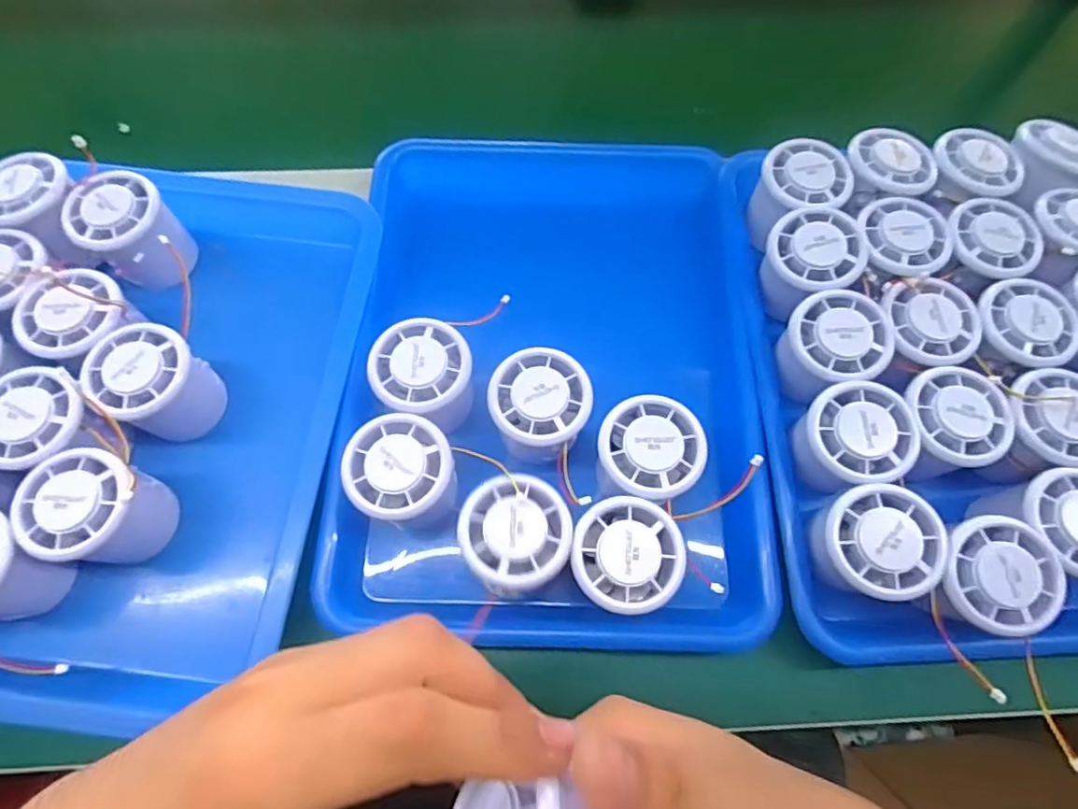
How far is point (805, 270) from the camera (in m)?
0.349
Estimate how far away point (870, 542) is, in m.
0.292
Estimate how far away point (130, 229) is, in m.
0.357
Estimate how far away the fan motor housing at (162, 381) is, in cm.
35.1
